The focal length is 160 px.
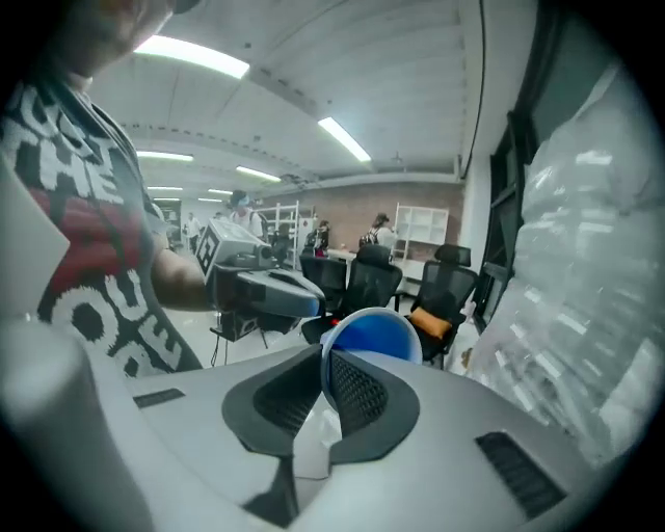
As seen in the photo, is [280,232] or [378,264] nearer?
[378,264]

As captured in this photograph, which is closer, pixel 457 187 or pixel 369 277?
pixel 369 277

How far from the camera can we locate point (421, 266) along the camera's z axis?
2937 mm

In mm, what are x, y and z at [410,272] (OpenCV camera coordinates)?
(1660, 140, 3074)

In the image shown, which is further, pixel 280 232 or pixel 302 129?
pixel 280 232

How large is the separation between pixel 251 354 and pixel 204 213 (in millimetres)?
5132

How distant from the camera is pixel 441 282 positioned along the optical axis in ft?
4.174

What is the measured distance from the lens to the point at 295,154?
284.7cm

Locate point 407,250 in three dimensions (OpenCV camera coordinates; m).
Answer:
(1.585, -0.314, 3.063)

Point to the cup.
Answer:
(376, 335)

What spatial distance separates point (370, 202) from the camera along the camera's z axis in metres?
3.366

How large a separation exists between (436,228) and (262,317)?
334.0 centimetres

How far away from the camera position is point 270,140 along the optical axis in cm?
229.9

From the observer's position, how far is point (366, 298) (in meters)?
1.309

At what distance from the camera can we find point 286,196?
15.438ft

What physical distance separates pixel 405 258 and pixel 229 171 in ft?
16.316

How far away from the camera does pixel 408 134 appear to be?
71.06 inches

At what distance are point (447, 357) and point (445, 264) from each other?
36.51 inches
